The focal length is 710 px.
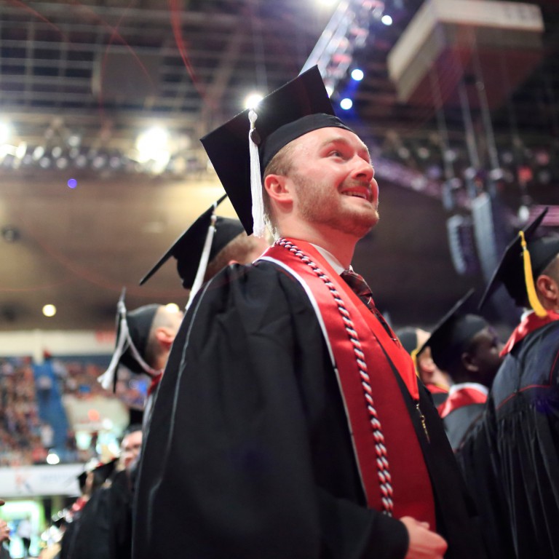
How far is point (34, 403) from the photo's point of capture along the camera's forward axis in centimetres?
1351

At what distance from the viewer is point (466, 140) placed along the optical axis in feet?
35.5

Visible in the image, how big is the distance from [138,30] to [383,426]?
7.82 meters

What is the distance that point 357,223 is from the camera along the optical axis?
5.49ft

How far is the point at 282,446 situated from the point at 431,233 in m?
11.5

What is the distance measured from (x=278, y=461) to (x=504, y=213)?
788cm

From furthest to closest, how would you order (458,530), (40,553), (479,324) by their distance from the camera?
(40,553), (479,324), (458,530)

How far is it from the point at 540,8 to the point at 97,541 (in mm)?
7399

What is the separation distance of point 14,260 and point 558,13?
28.9 ft

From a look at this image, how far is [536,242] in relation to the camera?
2.63m

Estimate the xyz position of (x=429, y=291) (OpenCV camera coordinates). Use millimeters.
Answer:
(2938, 236, 13898)

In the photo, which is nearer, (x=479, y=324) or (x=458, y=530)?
(x=458, y=530)

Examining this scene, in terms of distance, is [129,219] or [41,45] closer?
[41,45]

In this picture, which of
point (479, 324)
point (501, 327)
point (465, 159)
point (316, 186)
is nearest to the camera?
point (316, 186)

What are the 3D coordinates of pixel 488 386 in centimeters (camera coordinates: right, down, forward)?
(95, 49, 322)

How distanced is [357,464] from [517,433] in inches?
43.9

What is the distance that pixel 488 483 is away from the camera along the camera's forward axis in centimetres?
251

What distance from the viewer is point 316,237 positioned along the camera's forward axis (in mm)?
1693

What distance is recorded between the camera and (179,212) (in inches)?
439

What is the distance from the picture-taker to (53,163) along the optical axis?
955 centimetres

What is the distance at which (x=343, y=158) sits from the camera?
1753 millimetres

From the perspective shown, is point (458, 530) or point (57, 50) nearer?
point (458, 530)

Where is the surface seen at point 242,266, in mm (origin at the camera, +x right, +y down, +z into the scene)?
(-82, -28, 1550)
